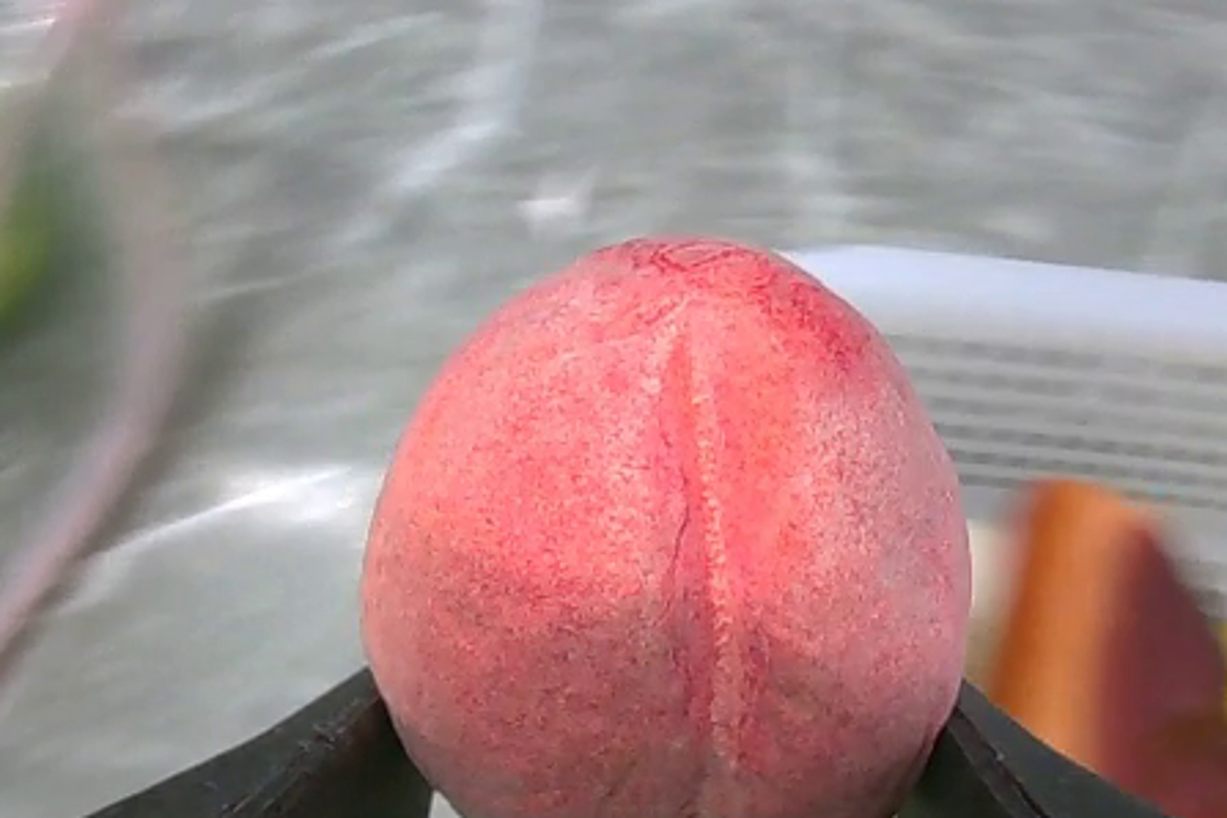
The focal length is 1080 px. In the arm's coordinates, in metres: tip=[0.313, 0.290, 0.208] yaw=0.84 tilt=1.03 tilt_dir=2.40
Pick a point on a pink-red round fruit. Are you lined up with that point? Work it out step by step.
Pink-red round fruit: pixel (668, 553)
Where the gripper would land if it went straight down: (662, 680)
Gap right in the image ≈ 0.003 m
Gap up in the image ≈ 0.010 m
Image right, in the arm's axes = (cos(yaw), sin(yaw)) = (cos(0.84), sin(0.84)) = (0.667, 0.745)
Image up, in the arm's axes = (-sin(yaw), cos(yaw)) = (-0.745, 0.667)
Move = gap right * image right + gap up * image up = 0.003 * (0.667, 0.745) + 0.010 * (-0.745, 0.667) = (-0.005, 0.009) m
New position = tip + move = (0.313, 0.290) + (-0.005, 0.009) = (0.308, 0.299) m
Distance to move = sqrt((-0.005)^2 + 0.009^2) = 0.010 m
Lined up (within 0.02 m)? 0.010 < 0.02, so yes
